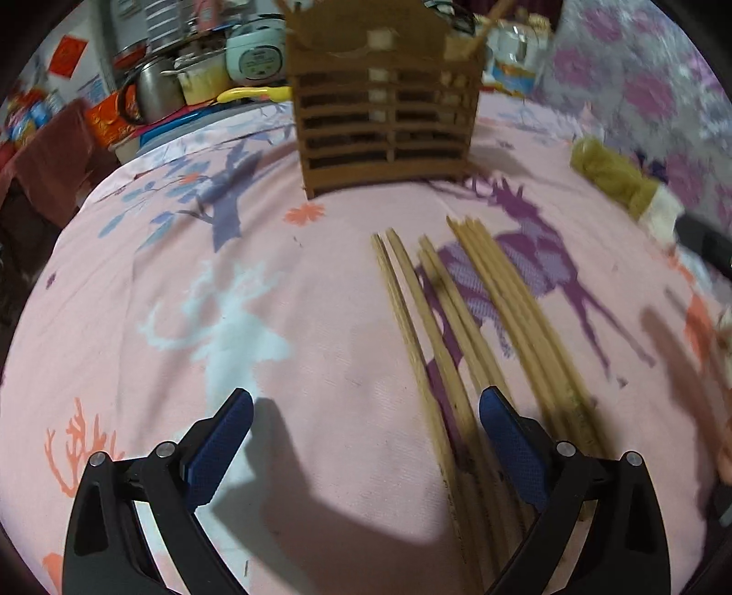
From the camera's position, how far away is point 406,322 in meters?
0.142

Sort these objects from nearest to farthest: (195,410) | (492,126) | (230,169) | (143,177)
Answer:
(195,410)
(230,169)
(143,177)
(492,126)

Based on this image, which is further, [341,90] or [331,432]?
[341,90]

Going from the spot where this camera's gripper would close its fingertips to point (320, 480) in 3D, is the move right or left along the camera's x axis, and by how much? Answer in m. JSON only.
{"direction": "left", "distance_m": 0.019}

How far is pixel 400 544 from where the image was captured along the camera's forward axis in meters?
0.084

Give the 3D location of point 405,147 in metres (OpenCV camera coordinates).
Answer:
(0.029, -0.129, 0.193)

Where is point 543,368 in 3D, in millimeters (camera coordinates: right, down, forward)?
(92, 30, 125)

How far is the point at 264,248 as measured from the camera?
172mm

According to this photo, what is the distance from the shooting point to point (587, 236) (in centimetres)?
18.9

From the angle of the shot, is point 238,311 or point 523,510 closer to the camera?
point 523,510

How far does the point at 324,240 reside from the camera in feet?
0.579

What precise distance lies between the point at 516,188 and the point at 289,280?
0.215 metres

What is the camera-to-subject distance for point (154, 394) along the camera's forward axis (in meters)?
0.113

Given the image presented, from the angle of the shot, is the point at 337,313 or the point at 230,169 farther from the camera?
the point at 230,169

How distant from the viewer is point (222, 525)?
3.25 inches

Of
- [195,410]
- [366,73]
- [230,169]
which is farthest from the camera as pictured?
[230,169]

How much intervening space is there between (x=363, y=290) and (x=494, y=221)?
0.401 feet

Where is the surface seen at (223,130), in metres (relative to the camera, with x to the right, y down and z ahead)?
(-0.210, -0.263, 0.307)

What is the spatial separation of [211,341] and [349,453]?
0.091 m

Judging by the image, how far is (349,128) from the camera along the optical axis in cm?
17.0

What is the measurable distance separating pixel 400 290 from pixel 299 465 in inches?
4.03

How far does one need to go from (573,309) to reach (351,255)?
14.9cm

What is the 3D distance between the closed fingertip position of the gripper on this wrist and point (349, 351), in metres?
0.018

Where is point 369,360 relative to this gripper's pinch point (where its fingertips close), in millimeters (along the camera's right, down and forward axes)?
(1, -12, 0)

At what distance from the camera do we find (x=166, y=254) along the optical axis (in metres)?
0.170

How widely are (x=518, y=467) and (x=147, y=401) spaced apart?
0.171m

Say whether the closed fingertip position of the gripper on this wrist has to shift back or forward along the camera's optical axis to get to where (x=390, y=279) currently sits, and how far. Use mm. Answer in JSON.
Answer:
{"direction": "forward", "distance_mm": 27}
